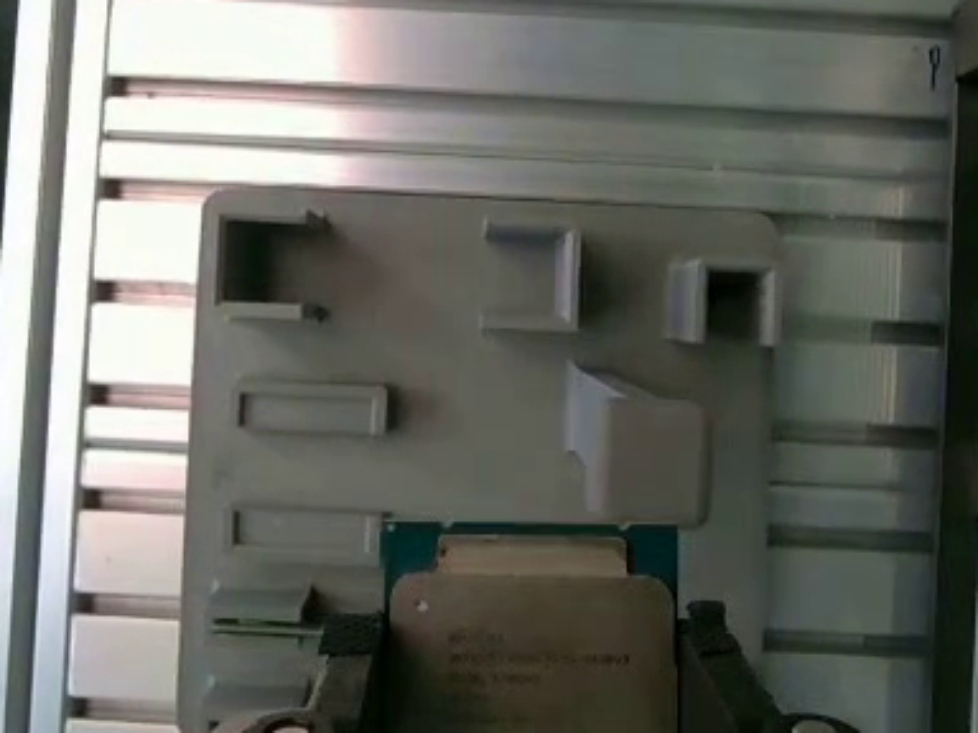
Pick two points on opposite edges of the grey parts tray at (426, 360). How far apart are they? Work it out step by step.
Actual size ≈ 21.6 cm
Edges: (191, 458), (764, 488)
Size in pixels = sqrt((764 - 191)^2 + (488 - 458)^2) = 574 px
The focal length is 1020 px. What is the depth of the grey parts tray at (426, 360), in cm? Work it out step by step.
Depth = focal length * actual size / size in pixels = 1020 * 21.6 / 574 = 38.4 cm
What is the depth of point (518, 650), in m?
0.15
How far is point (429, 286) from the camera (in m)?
0.38
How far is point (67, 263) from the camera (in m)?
0.39
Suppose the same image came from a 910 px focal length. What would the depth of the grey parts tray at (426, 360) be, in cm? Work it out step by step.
Depth = focal length * actual size / size in pixels = 910 * 21.6 / 574 = 34.2 cm
